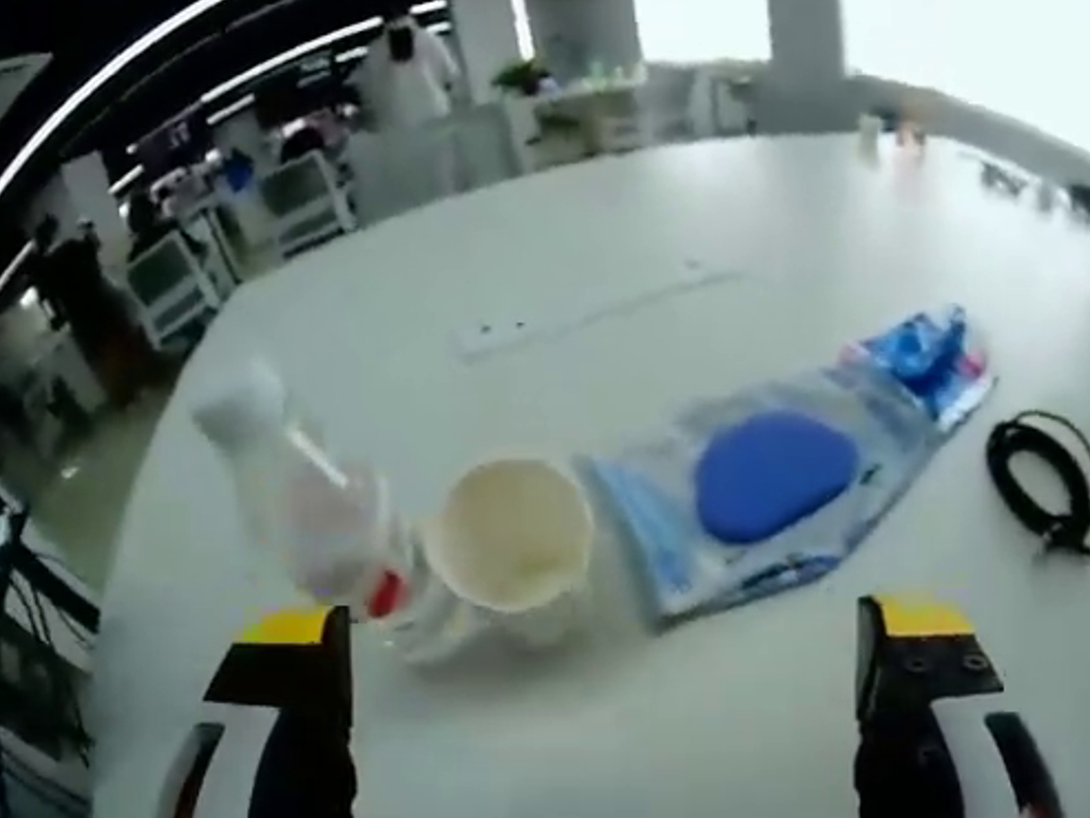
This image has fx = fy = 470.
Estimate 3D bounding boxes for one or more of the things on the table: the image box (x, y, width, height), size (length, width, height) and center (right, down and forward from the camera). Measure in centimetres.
- blue plastic package: [584, 307, 411, 314]; [38.3, 13.0, 3.4]; [21.8, 0.4, 25.9] cm

